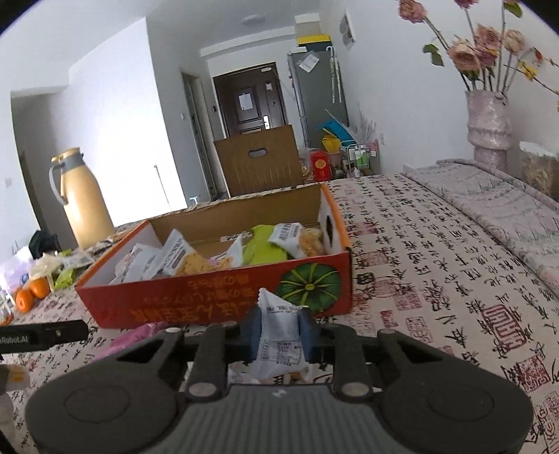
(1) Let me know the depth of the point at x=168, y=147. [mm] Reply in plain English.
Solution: The point at x=168, y=147 has a depth from the camera of 2504 mm.
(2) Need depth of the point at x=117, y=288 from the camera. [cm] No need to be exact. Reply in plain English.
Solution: From the viewpoint of this photo, the point at x=117, y=288 is 24 cm away.
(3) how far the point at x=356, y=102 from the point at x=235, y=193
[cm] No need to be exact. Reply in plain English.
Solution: Taking depth into account, the point at x=356, y=102 and the point at x=235, y=193 are 179 cm apart.
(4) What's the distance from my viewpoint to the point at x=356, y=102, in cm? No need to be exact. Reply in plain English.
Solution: The z-distance from the camera to the point at x=356, y=102 is 216 cm.
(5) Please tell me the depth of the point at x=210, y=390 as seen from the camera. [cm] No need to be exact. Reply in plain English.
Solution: The point at x=210, y=390 sits 5 cm from the camera.
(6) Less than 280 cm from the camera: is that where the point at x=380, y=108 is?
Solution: yep
